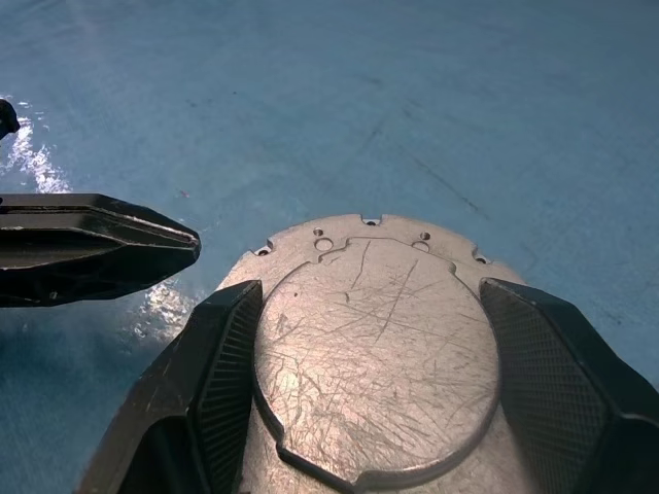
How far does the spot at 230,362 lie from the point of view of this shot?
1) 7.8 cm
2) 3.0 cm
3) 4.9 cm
1

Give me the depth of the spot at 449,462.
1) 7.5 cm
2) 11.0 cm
1

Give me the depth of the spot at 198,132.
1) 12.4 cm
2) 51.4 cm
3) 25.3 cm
3

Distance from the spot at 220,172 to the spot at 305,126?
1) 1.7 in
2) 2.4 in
2

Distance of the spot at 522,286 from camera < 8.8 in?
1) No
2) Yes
2

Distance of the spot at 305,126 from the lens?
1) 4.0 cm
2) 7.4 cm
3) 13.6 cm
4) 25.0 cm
4

